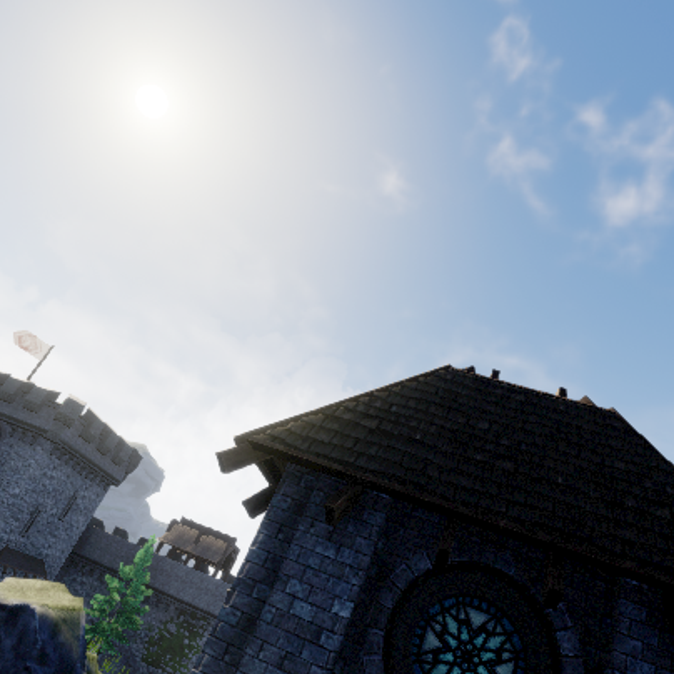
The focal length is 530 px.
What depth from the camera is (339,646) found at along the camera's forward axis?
590 cm

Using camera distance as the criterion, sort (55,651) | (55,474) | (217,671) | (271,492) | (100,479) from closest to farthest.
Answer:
(217,671), (55,651), (271,492), (55,474), (100,479)

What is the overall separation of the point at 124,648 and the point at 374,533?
46.8 meters

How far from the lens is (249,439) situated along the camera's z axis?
708 cm

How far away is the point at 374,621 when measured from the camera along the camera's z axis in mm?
6175

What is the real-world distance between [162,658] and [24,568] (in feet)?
43.3

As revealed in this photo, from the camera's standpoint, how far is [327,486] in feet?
22.7

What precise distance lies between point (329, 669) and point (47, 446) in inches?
1544

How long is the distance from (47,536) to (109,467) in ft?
22.1

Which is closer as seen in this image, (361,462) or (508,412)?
(361,462)

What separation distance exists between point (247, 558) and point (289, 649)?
127 cm

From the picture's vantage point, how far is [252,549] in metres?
6.77

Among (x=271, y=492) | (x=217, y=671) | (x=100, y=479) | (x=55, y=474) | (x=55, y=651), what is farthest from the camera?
(x=100, y=479)

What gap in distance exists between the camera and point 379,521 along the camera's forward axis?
6607 mm

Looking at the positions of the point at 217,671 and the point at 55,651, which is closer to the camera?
the point at 217,671

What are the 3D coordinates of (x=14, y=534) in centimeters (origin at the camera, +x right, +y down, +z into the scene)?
(-2293, 1437, 3746)

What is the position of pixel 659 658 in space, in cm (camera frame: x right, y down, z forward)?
(346, 348, 543)

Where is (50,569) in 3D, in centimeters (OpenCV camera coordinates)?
(-2277, 1888, 4172)

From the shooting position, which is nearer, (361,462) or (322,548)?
(322,548)

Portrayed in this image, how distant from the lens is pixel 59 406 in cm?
3966

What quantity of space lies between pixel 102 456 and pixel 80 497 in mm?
3726

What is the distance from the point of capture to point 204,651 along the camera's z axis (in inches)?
242

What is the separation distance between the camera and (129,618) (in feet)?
124
